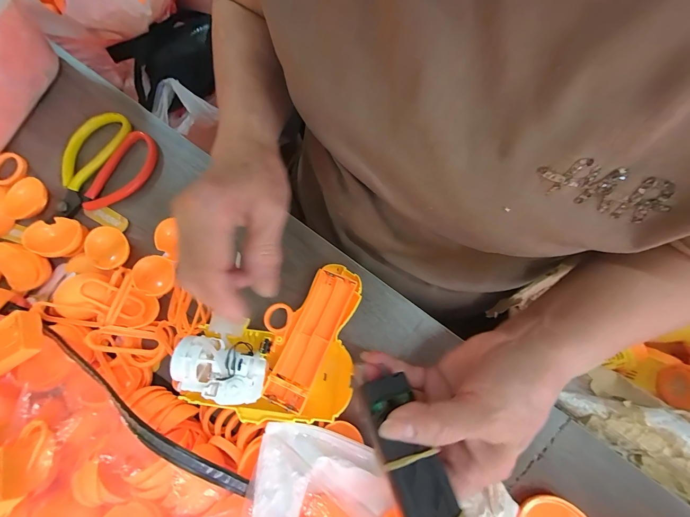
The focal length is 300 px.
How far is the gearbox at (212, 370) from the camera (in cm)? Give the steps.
Endpoints: (171, 356), (263, 387)
Physical span ≈ 7.7 cm
Apparent span = √((263 − 171)² + (387 − 356)²) = 97 px
Distance = focal length × physical span ÷ apparent span = 300 × 7.7 ÷ 97 = 23.8 cm
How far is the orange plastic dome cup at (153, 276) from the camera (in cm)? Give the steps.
Endpoints: (130, 275), (175, 275)
Physical span ≈ 4.1 cm
Apparent span = 175 − 130 = 45 px
Distance = focal length × physical span ÷ apparent span = 300 × 4.1 ÷ 45 = 27.3 cm
